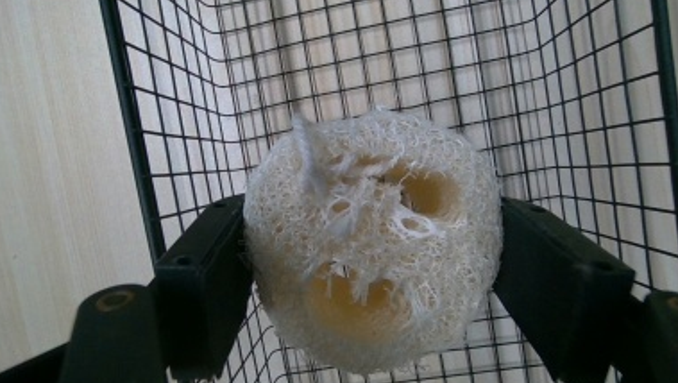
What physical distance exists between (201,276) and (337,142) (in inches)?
1.29

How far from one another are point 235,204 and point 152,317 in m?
0.035

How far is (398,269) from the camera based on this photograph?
73mm

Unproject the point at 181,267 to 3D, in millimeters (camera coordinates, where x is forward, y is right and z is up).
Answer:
(66, -27, -13)

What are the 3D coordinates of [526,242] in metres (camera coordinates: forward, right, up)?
(0.080, 0.039, -0.010)

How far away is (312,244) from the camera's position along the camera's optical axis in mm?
71

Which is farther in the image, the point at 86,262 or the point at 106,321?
the point at 86,262

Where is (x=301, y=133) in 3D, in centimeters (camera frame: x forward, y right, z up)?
(6.7, -0.7, 1.0)

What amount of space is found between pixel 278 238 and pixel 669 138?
111 millimetres

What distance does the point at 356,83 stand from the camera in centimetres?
18.3

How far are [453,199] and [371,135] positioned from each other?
19 mm

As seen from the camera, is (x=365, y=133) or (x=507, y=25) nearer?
(x=365, y=133)

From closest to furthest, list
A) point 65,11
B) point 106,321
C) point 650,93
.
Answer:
point 106,321, point 650,93, point 65,11

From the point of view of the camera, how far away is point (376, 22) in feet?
0.589

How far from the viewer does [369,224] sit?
0.071 m

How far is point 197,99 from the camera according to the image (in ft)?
0.624

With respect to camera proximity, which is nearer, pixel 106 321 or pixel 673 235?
pixel 106 321

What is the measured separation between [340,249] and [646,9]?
0.188 metres

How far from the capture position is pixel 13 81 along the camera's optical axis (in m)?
0.197

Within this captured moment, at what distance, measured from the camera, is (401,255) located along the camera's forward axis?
7.3cm

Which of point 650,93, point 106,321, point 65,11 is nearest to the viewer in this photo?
point 106,321

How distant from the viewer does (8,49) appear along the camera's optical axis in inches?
7.70
